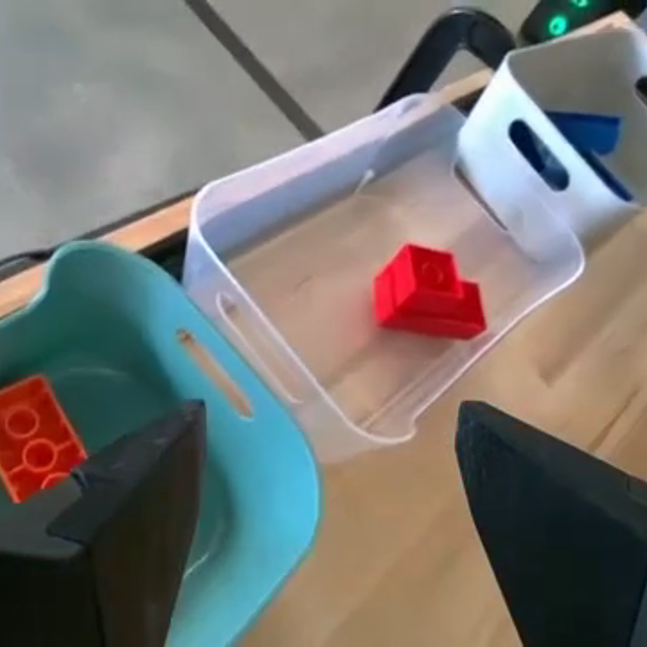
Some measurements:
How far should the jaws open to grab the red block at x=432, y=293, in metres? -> 0.068 m
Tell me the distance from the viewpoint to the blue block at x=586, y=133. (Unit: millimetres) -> 456 mm
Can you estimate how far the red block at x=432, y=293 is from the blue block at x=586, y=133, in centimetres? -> 25.0 cm
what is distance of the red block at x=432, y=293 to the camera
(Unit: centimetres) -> 31.6 cm
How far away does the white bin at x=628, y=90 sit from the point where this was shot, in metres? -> 0.489 m
